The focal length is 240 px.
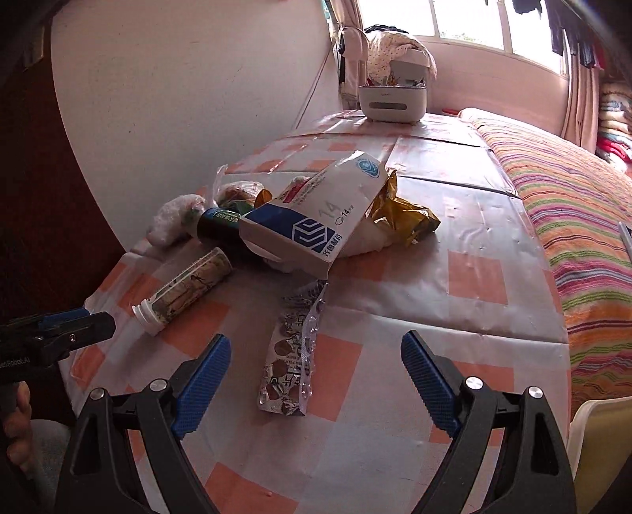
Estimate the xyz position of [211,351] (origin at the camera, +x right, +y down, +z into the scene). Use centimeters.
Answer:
(-4.5, 3.5, 9.2)

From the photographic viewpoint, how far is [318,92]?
3.495ft

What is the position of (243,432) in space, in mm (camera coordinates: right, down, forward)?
(-45, 101, 121)

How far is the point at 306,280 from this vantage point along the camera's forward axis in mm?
207

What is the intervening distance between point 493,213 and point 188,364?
33.0cm

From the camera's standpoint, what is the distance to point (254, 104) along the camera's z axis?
0.722m

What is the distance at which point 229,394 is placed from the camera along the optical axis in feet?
0.466

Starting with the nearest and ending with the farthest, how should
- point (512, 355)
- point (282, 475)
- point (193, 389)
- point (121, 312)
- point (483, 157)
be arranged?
point (193, 389) < point (282, 475) < point (512, 355) < point (121, 312) < point (483, 157)

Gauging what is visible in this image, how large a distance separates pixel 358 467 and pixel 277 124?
1057 millimetres

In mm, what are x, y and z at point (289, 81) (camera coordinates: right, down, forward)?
(-118, -836, 845)

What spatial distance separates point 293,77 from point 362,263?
3.579 ft

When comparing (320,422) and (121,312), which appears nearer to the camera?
(320,422)

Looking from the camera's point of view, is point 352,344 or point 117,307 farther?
point 117,307

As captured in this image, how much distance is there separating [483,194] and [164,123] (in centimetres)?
71.4

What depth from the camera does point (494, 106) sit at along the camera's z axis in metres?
1.499

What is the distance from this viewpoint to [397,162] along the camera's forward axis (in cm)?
36.9

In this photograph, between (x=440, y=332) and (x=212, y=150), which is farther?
(x=212, y=150)

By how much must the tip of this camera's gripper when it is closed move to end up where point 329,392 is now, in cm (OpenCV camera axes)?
(0.7, 3.9, 0.7)

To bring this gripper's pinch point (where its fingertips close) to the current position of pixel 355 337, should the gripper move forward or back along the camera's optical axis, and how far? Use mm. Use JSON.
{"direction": "forward", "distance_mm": 32}

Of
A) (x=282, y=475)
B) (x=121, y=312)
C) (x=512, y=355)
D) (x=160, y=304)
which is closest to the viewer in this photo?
(x=282, y=475)

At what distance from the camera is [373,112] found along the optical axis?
599 millimetres

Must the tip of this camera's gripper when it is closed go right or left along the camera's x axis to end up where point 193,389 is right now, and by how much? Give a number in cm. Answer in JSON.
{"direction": "left", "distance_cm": 4.5}

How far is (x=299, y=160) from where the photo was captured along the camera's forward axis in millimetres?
437

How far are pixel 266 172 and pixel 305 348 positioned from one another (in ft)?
1.174

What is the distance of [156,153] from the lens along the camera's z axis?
1.549ft

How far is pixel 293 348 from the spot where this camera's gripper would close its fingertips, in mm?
33

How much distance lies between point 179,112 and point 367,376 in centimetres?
72.6
